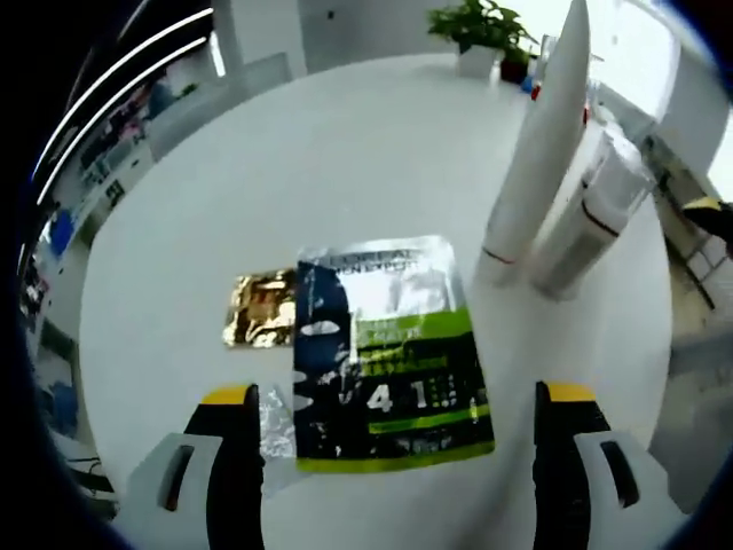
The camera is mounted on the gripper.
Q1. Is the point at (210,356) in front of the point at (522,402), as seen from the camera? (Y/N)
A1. N

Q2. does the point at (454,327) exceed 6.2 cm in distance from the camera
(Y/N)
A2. Y

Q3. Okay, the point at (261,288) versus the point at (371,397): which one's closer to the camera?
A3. the point at (371,397)

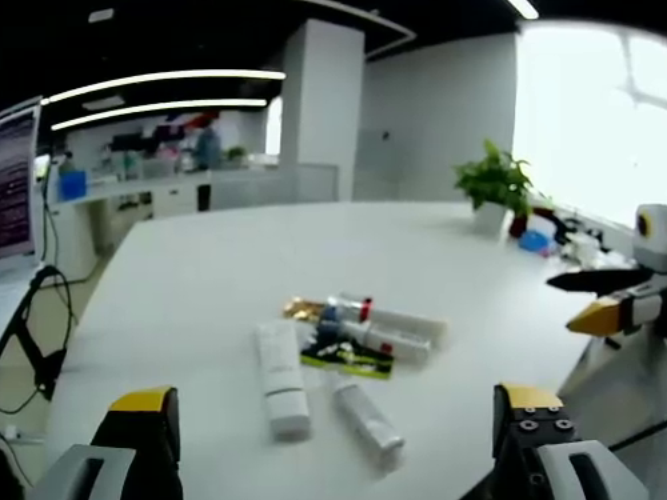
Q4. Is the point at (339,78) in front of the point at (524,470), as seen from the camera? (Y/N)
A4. N

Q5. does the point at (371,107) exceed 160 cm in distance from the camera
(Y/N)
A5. Y

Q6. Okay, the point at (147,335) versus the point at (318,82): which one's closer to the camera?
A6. the point at (147,335)

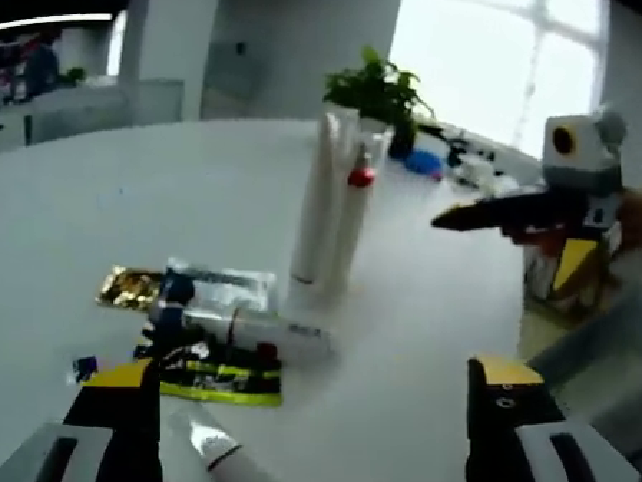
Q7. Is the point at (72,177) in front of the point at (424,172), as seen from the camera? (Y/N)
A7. Y

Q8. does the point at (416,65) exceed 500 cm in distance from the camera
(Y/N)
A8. N

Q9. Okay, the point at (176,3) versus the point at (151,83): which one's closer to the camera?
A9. the point at (151,83)

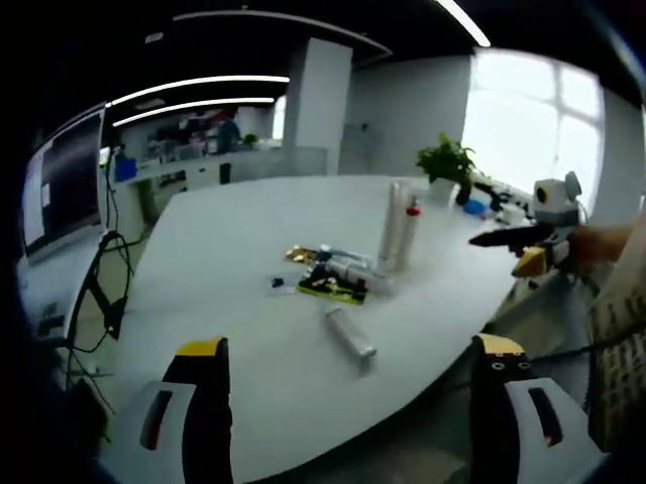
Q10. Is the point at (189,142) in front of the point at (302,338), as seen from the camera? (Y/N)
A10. N

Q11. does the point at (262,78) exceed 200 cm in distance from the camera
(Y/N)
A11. Y

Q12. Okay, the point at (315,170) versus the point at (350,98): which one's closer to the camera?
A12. the point at (315,170)

